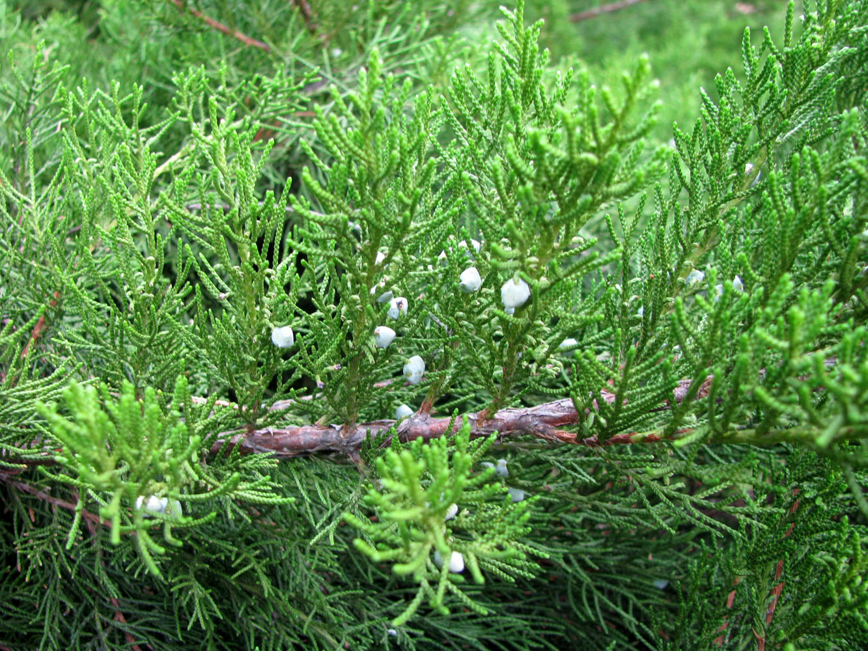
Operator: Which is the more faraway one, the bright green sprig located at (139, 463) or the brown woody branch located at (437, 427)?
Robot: Farther: the brown woody branch
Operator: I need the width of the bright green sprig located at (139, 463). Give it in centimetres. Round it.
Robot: I'd put it at 5 cm.
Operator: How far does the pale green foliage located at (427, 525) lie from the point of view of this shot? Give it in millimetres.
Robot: 161 mm.
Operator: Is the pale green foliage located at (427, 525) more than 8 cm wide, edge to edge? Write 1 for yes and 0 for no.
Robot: 0
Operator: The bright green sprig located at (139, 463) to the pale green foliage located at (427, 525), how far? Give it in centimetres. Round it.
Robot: Roughly 6 cm in a straight line.
